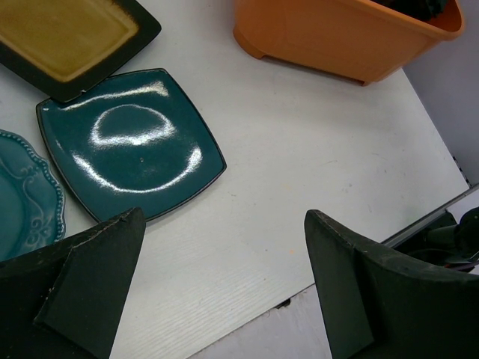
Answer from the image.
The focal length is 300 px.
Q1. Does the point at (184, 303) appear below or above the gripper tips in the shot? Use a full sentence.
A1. The point at (184, 303) appears below the gripper tips in the shot.

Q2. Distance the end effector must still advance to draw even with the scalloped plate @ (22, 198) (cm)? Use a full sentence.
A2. For the fingertips to be even with the scalloped plate @ (22, 198), the arm must advance 9 centimeters.

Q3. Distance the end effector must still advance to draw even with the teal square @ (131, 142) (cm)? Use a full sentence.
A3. For the fingertips to be even with the teal square @ (131, 142), the arm must advance 18 centimeters.

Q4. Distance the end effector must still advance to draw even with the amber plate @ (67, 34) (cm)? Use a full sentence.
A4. For the fingertips to be even with the amber plate @ (67, 34), the arm must advance 30 centimeters.

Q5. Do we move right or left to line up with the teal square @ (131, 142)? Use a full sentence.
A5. With the gripper as reference, the teal square @ (131, 142) sits to the left.

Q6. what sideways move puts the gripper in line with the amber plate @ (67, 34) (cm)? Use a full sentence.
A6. The side offset from the fingertips to the amber plate @ (67, 34) works out to 21 centimeters to the left.

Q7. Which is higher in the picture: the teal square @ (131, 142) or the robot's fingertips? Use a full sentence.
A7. In the picture, the teal square @ (131, 142) appears higher than the robot's fingertips.

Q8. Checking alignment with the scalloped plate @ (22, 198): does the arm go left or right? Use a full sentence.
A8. The scalloped plate @ (22, 198) lies to the gripper's left.

